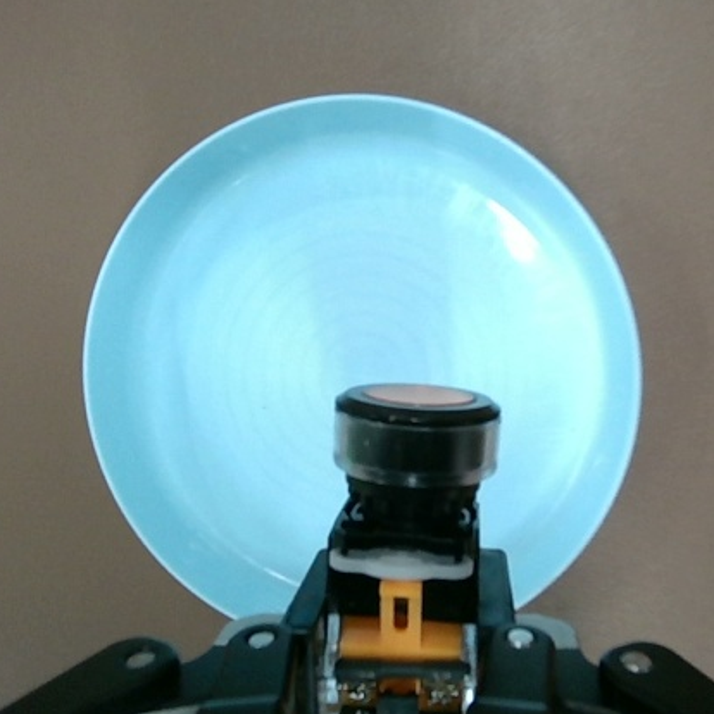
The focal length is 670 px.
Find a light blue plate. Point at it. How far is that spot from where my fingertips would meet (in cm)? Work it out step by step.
Where the fingertips would meet: pixel (408, 612), depth ≈ 16.4 cm
Light blue plate: pixel (335, 244), depth ≈ 23.3 cm
Forward = object depth - fingertip depth = 23.3 - 16.4 = 6.9 cm
Right of the fingertips ≈ -3.0 cm
Down from the fingertips ≈ -10.2 cm
Straight-line distance = √(forward² + right² + down²) = √(6.9² + (-3.0)² + (-10.2)²) = 12.7 cm
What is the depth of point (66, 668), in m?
0.26
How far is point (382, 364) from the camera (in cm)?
23.6
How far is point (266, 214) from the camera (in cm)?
23.2
